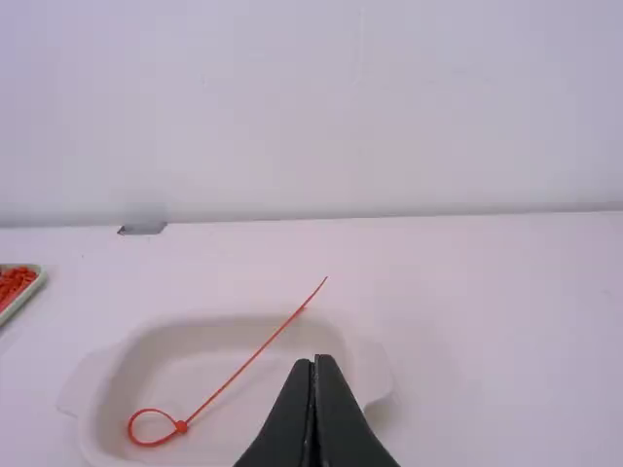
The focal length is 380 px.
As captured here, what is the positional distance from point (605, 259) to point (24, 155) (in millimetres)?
797

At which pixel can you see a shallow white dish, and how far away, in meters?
(83, 389), 0.270 meters

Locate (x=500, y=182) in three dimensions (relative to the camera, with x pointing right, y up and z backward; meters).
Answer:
(0.287, 0.085, -0.580)

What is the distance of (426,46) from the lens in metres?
0.486

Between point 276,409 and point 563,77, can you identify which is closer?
point 276,409

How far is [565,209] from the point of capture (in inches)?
23.78

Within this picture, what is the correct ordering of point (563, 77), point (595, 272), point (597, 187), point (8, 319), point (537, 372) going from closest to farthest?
point (537, 372), point (8, 319), point (595, 272), point (563, 77), point (597, 187)

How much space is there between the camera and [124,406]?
29.0 centimetres

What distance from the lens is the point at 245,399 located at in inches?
12.11

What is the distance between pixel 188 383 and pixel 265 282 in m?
0.151

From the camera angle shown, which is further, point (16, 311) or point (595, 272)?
point (595, 272)

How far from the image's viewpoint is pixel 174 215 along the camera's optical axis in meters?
0.592

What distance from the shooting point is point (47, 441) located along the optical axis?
28.2 centimetres

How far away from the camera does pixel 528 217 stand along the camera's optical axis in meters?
0.574

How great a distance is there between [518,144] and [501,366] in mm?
356

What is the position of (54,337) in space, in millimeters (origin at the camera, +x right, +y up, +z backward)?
(-256, -98, -374)

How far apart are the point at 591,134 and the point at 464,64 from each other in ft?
0.734

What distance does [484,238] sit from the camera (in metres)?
0.522
